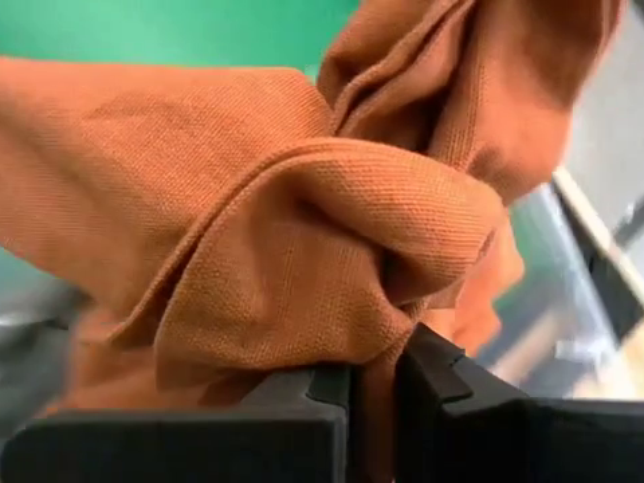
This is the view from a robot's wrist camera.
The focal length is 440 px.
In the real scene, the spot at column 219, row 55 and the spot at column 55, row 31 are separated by 10 centimetres, point to point.
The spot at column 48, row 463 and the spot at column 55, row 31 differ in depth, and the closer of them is the spot at column 48, row 463.
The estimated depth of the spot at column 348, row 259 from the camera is 7 centimetres.
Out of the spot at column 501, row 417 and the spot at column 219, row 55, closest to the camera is the spot at column 501, row 417.
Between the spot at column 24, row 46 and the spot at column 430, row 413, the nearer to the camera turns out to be the spot at column 430, row 413.
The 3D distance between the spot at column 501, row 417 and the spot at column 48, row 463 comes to 5 centimetres.
